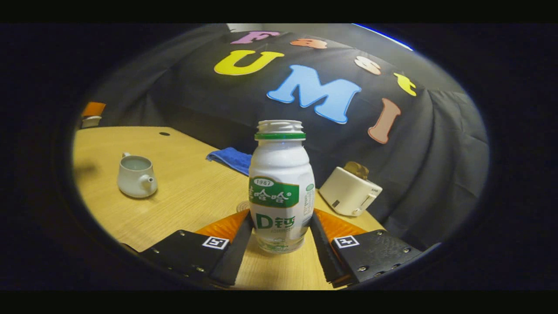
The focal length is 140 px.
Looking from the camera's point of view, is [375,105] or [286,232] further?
[375,105]

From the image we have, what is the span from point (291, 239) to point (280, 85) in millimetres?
585

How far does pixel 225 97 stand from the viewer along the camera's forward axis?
0.529 m

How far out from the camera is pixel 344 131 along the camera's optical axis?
519 mm

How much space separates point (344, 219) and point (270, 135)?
397mm

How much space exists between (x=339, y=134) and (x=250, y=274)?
581mm

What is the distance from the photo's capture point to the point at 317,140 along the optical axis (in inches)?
21.49

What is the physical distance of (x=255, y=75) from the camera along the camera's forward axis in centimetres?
47.6

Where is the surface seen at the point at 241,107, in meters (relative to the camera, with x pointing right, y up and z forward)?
(-0.143, 0.298, 0.537)

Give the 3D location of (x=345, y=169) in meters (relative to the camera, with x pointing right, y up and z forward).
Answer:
(0.259, 0.006, 0.493)

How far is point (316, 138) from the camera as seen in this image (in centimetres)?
54.4

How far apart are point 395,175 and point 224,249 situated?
79.5 cm

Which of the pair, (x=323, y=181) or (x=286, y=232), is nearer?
(x=286, y=232)

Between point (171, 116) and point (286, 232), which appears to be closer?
point (286, 232)

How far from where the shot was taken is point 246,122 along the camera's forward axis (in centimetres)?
55.9

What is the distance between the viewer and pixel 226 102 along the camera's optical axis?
0.536 meters

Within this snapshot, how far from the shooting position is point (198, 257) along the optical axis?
0.054 meters
